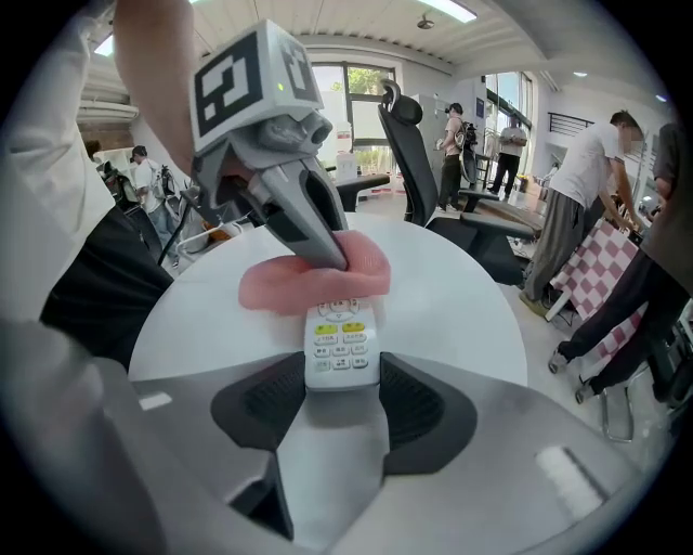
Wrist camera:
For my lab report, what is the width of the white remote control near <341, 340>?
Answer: About 4.7 cm
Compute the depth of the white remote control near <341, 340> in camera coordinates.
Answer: About 10.0 cm
